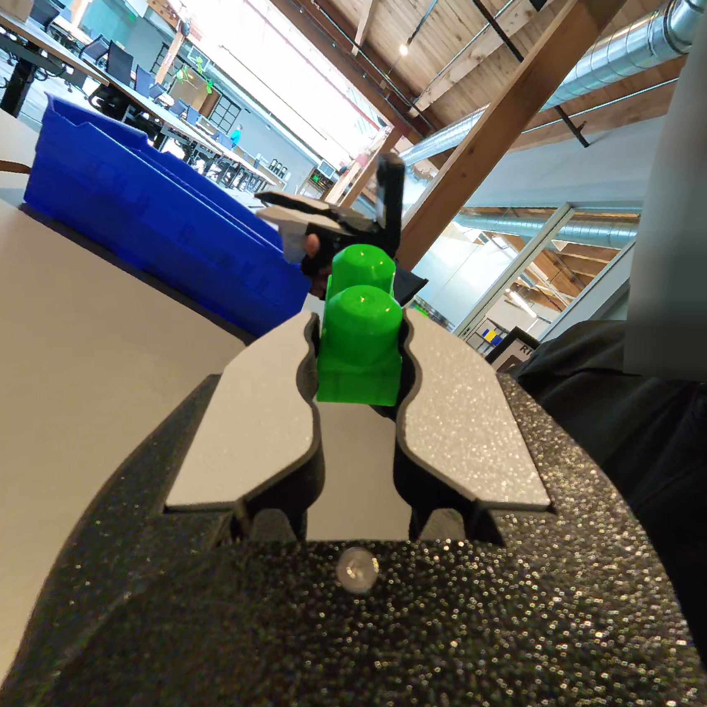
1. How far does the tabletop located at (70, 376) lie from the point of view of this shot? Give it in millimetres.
206 mm
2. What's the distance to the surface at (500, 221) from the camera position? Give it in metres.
4.163 m
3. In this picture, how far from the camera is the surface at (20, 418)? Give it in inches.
6.7 in
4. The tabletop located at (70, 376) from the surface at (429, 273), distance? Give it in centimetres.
452.5 cm
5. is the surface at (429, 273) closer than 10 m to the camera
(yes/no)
Yes
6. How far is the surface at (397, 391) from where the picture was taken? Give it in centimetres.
12.8 cm
